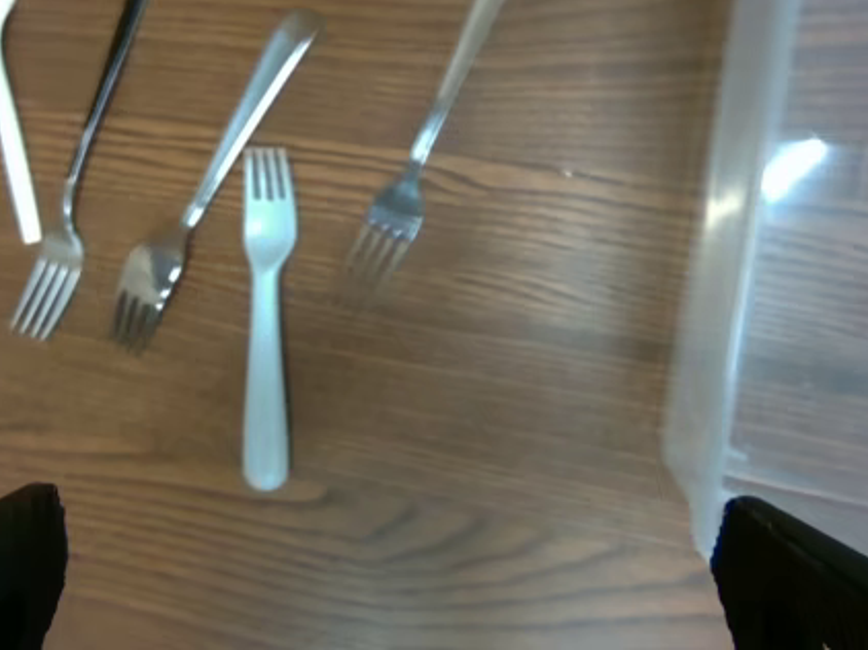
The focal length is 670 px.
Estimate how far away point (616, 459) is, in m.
0.292
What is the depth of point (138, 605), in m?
0.326
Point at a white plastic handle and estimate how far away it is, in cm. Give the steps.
Position in the image: (266, 393)
Edge pixels: (266, 274), (266, 490)
Span in pixels = 490 − 274 = 216 px
True span ≈ 10.2 cm
Depth = focal length × true span / span in pixels = 670 × 10.2 / 216 = 31.6 cm
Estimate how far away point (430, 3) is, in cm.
30.7
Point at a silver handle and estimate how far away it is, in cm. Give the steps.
Position in the image: (299, 29)
Edge pixels: (200, 183), (310, 11)
Span in pixels = √((310 − 200)² + (183 − 11)²) = 204 px
True span ≈ 9.7 cm
Depth = focal length × true span / span in pixels = 670 × 9.7 / 204 = 31.9 cm
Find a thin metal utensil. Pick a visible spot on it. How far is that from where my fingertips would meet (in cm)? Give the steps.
Where the fingertips would meet: pixel (387, 518), depth ≈ 9.5 cm
Thin metal utensil: pixel (157, 260), depth ≈ 31.5 cm
Ahead = object depth − fingertip depth = 31.5 − 9.5 = 22.0 cm
Right of the fingertips ≈ -11.1 cm
Down from the fingertips ≈ -4.4 cm
Distance = √(ahead² + right² + down²) = √(22.0² + (-11.1)² + (-4.4)²) = 25.0 cm
